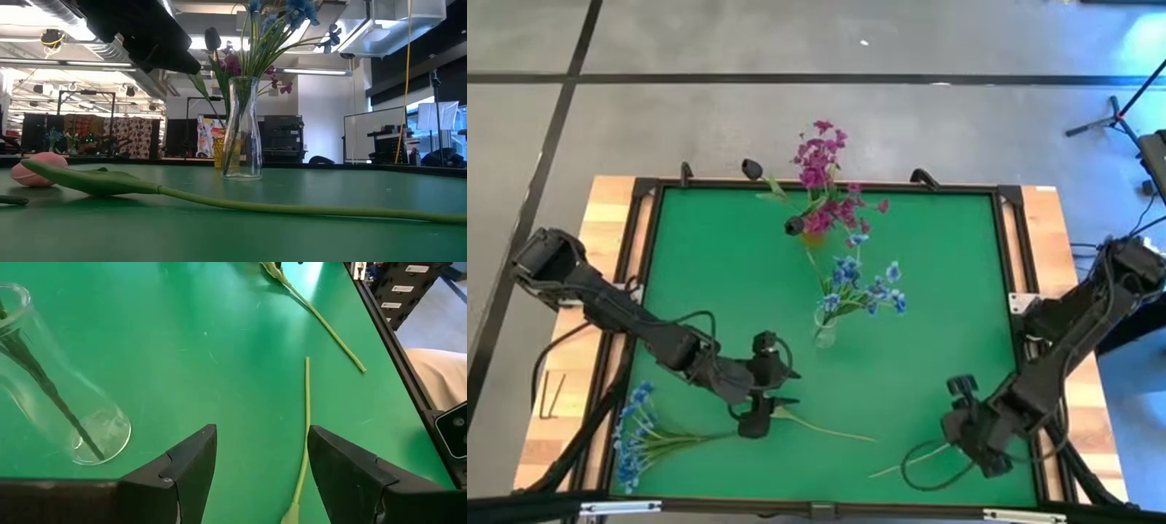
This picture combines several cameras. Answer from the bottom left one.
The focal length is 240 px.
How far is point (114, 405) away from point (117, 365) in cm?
5.6

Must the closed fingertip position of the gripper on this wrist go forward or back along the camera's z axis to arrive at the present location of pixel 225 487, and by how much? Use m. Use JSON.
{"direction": "forward", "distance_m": 0.097}

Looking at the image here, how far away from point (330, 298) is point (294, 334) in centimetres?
12.2

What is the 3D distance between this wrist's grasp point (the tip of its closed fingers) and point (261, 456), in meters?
0.123

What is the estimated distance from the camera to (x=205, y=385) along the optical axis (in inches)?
10.56

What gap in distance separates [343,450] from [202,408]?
18.8 centimetres

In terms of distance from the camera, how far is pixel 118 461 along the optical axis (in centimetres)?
21.3

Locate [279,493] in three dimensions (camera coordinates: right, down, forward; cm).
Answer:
(3.9, 8.7, 20.7)

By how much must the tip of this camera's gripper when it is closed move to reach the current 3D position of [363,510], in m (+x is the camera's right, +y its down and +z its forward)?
(0.024, 0.011, -0.048)

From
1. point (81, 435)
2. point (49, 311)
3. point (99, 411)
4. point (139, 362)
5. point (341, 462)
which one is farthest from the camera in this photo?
point (49, 311)

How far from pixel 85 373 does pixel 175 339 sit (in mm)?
111

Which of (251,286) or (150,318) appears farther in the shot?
(251,286)

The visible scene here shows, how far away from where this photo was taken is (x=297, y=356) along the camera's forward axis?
30.4 centimetres

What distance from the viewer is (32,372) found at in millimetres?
137

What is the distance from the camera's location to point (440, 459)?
23.6 cm

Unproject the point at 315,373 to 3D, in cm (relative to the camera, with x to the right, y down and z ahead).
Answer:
(9.9, -2.7, 29.0)

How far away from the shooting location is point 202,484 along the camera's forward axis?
0.086 meters

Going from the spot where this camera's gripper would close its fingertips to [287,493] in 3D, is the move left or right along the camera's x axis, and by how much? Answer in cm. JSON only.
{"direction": "right", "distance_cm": 3.5}

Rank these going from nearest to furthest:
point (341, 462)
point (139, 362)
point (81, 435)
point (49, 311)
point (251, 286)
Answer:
point (341, 462) → point (81, 435) → point (139, 362) → point (49, 311) → point (251, 286)

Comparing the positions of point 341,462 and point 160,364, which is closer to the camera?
point 341,462

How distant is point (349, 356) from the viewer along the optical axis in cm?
31.0

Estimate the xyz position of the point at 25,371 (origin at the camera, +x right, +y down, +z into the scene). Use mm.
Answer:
(-123, -14, 137)

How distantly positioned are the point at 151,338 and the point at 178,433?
14.4 cm

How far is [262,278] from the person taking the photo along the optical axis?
40.4cm

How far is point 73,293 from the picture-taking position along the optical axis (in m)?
0.348

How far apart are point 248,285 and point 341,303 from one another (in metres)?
0.153

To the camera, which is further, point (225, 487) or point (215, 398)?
point (215, 398)
